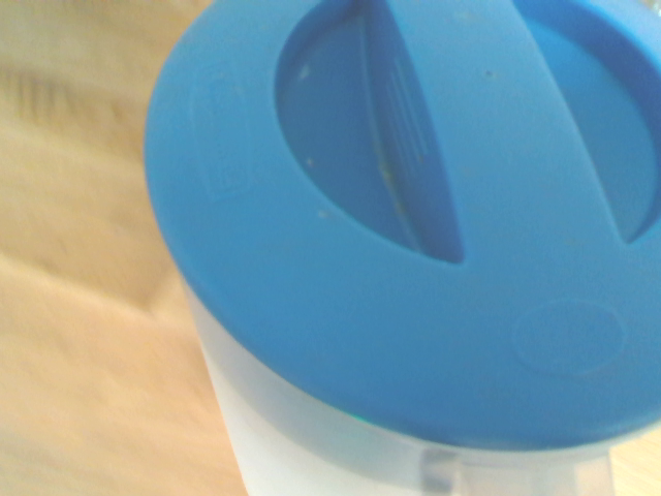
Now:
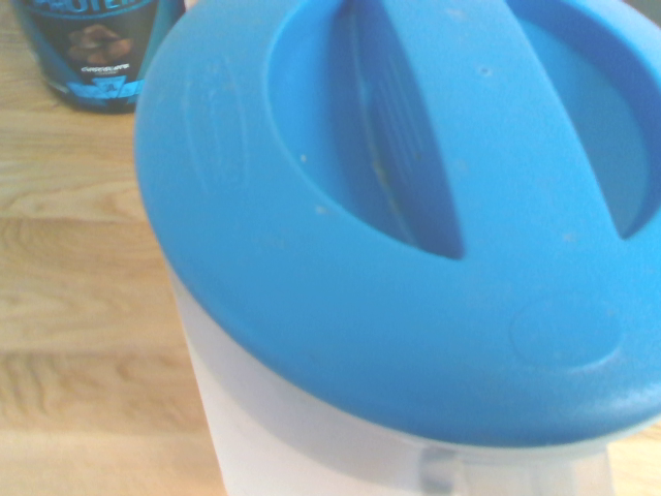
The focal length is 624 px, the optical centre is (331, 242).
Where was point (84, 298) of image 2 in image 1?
[104, 48]
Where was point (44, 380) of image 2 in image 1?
[55, 98]
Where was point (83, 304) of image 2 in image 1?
[102, 52]
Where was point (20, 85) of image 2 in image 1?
out of view
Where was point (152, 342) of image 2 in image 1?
[145, 97]
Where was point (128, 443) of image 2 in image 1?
[102, 162]
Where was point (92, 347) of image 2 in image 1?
[98, 86]
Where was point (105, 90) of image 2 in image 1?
out of view
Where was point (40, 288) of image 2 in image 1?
[74, 31]
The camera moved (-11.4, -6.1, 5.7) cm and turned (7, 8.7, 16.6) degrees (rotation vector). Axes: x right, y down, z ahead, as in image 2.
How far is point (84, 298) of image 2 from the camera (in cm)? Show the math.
Match in image 1: (104, 48)
Lens distortion: small
Corrected for the turn = (104, 48) rotated by (-7, -8.7, -16.6) degrees = (-41, 206)
Disparity in x = -41 - 84 = -125 px
Pixels from centre = -41 - 331 = -372 px
Depth = (focal length × move right - pixels from centre × move ahead) / disparity = (624 × (-11.4) - (-372) × 5.7) / (-125) = (-7113.6 - (-2120.4)) / (-125) = -4993.2 / (-125) = 39.9 cm
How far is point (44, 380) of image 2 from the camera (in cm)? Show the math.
Match in image 1: (55, 98)
Lens distortion: small
Corrected for the turn = (55, 98) rotated by (-7, -8.7, -16.6) degrees = (-83, 271)
Disparity in x = -83 - 44 = -127 px
Pixels from centre = -83 - 331 = -414 px
Depth = (focal length × move right - pixels from centre × move ahead) / disparity = (624 × (-11.4) - (-414) × 5.7) / (-127) = (-7113.6 - (-2359.8)) / (-127) = -4753.8 / (-127) = 37.4 cm
